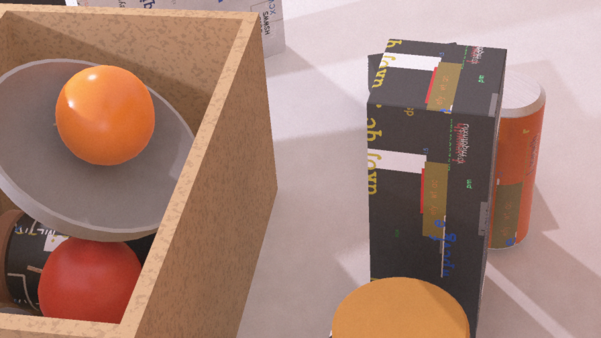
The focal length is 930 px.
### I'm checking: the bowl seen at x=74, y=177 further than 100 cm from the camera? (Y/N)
N

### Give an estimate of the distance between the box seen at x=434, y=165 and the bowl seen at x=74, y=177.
23.8 cm

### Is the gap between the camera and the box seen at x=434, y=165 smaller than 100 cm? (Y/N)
Y

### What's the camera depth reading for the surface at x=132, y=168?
64.2 cm

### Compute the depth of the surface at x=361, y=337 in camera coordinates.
52.2 cm

